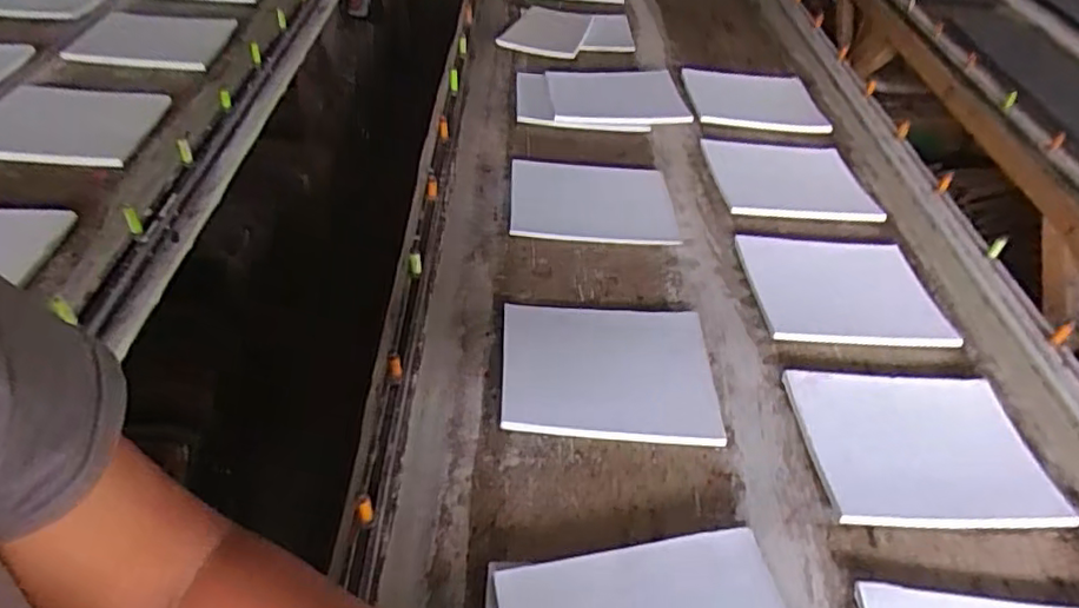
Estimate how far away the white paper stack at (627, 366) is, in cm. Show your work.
Edge pixels: (502, 372), (713, 382)
Real span ≈ 27.1 cm
Span in the image = √((713 − 502)² + (382 − 372)²) = 211 px
Focal length ≈ 700 px
Distance from the camera = focal length × real span ÷ span in the image = 700 × 27.1 ÷ 211 = 89.9 cm
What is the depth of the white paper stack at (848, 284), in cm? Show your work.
Edge pixels: (735, 237), (963, 343)
Real span ≈ 38.1 cm
Span in the image = √((963 − 735)² + (343 − 237)²) = 251 px
Distance from the camera = focal length × real span ÷ span in the image = 700 × 38.1 ÷ 251 = 106.3 cm
